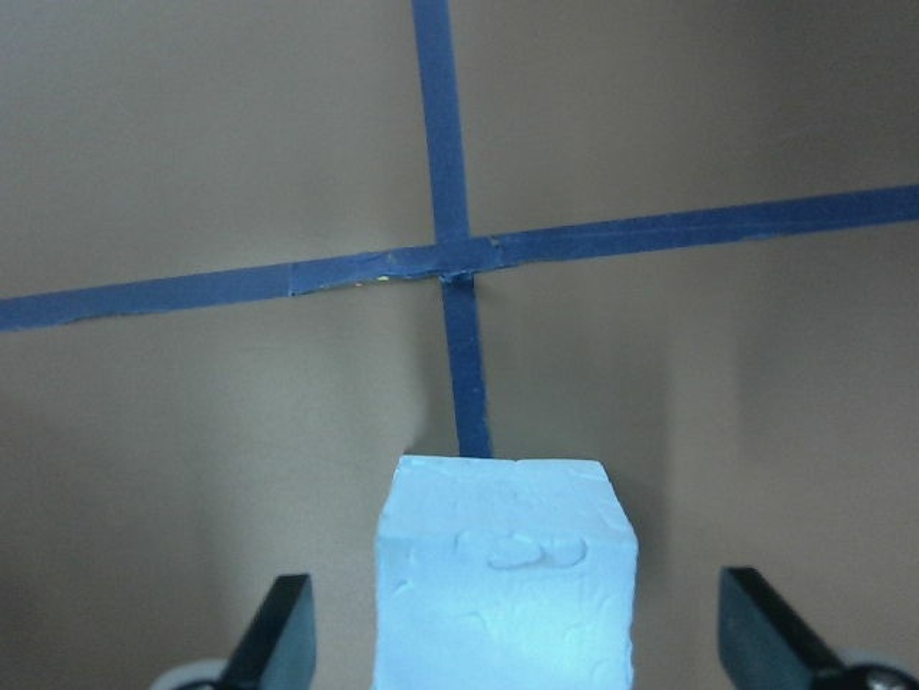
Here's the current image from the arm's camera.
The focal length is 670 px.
Where is the block vertically relative to where my hand is pointing, in the wrist camera image?
14 mm up

What's the distance to the block from the camera position?
143 mm

The gripper needs to line up with the block; what side-to-side move does that take?
2 mm left

